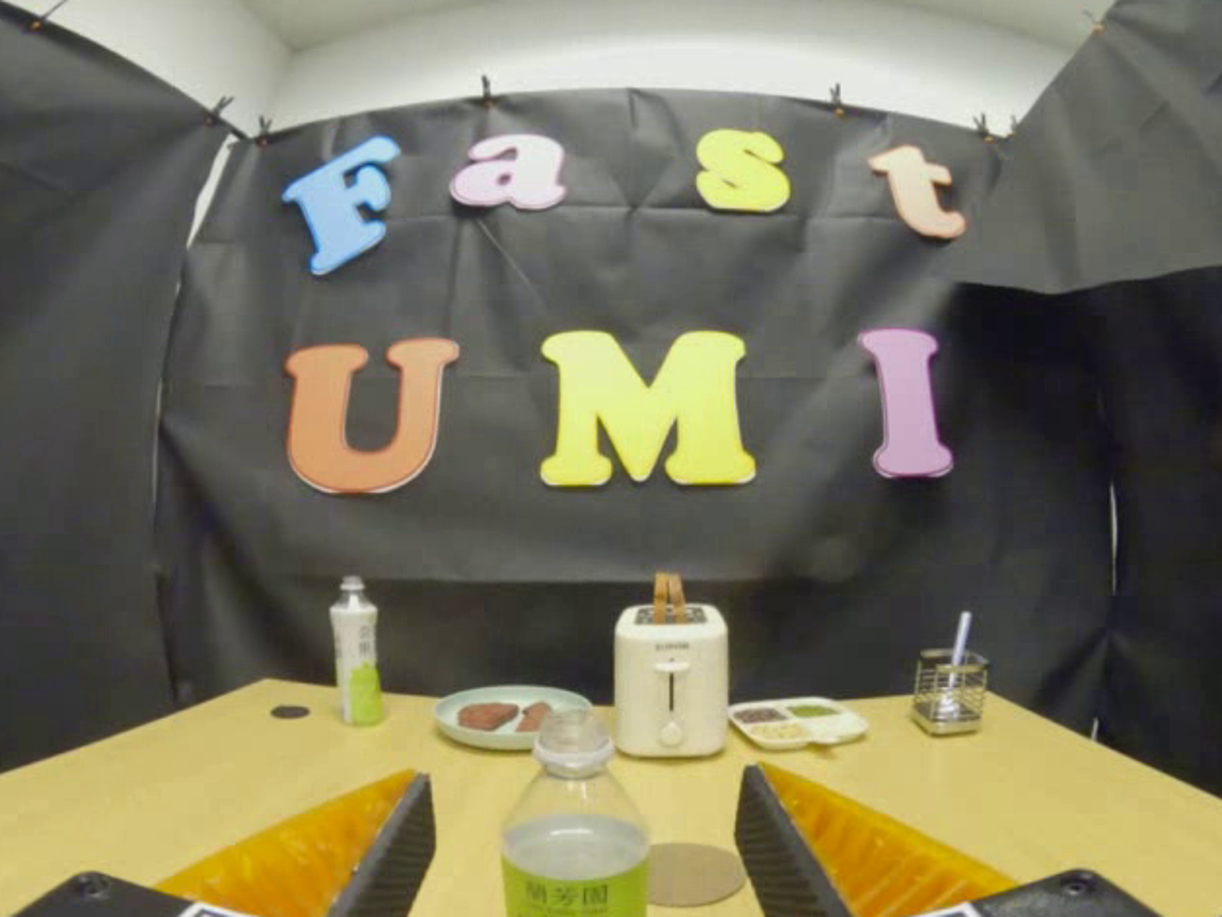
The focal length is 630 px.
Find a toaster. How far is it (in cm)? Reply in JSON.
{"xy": [670, 678], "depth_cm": 63.0}
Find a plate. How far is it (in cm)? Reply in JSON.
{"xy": [508, 715], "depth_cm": 74.5}
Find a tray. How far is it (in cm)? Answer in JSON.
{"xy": [800, 719], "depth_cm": 70.2}
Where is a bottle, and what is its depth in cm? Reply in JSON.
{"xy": [573, 877], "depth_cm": 18.9}
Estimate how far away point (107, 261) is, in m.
0.760
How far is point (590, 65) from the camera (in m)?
1.023
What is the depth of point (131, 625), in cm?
84.4
